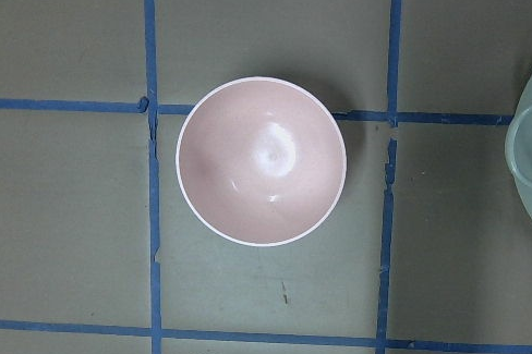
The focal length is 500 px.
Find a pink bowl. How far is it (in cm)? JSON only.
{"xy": [261, 163], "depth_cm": 50.1}
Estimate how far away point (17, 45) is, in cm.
49.5
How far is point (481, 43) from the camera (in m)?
0.482
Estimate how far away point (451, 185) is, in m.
0.504
